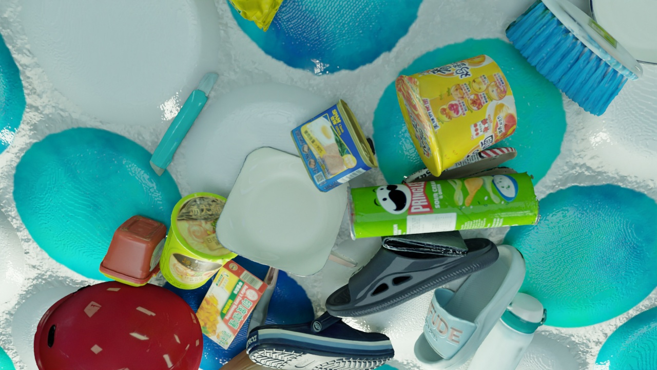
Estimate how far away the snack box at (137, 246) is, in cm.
71.7
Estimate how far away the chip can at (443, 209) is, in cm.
61.5
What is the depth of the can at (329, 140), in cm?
64.1
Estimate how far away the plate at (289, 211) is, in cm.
67.0
